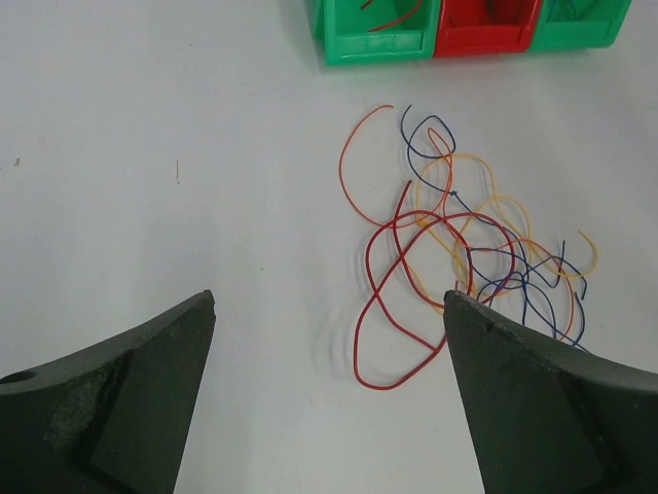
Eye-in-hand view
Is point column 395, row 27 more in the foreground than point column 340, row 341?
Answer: No
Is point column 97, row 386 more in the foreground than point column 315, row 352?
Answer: Yes
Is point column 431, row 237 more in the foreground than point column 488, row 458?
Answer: No
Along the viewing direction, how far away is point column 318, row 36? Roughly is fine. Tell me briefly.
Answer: Estimated at 44 centimeters.
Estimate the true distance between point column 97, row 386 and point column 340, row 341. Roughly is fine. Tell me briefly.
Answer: They're about 30 centimeters apart.
